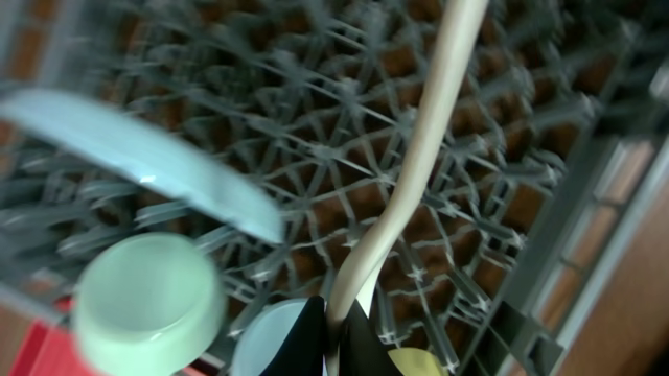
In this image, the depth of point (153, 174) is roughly 161 millimeters.
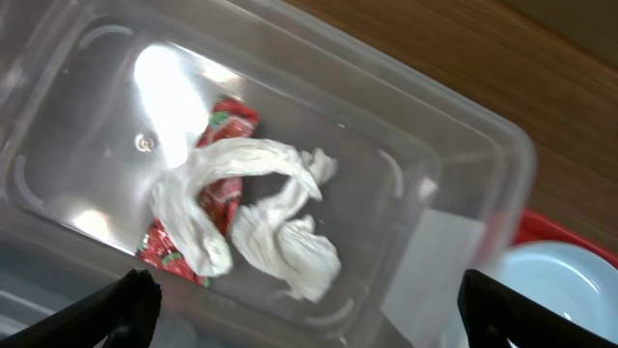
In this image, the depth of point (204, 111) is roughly 238 millimeters.
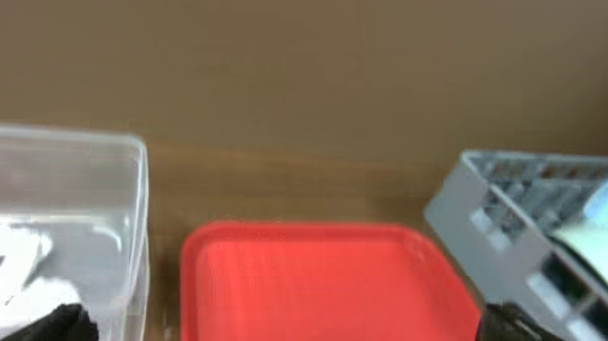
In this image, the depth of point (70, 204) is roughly 376 millimeters.
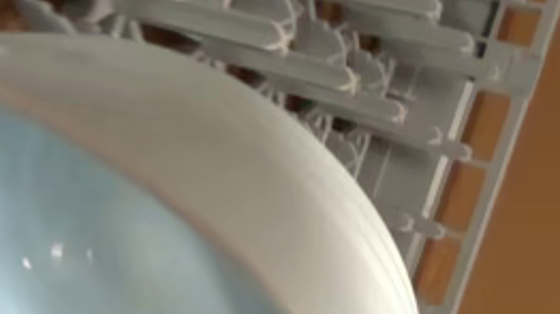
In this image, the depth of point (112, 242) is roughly 136 millimeters.
